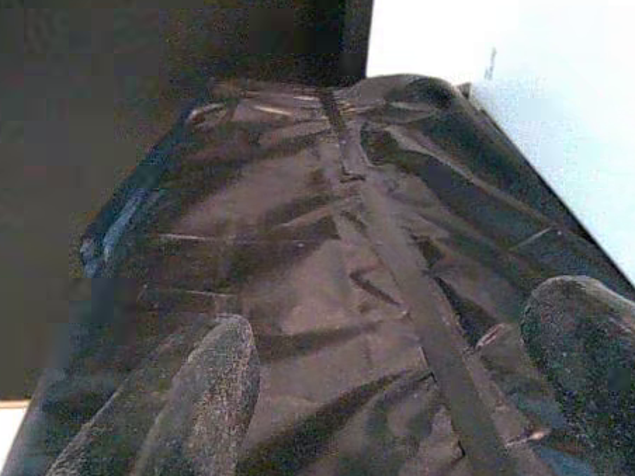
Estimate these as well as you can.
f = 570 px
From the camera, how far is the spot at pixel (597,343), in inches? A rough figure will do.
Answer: about 3 in
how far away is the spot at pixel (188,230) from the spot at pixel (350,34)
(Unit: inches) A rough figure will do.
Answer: about 20 in
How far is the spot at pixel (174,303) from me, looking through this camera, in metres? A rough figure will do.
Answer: about 0.25 m
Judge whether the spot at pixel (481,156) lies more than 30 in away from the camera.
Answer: nope
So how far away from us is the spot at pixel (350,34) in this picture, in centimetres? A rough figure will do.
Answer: about 71 cm
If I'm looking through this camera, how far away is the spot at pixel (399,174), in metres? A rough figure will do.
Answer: about 0.39 m
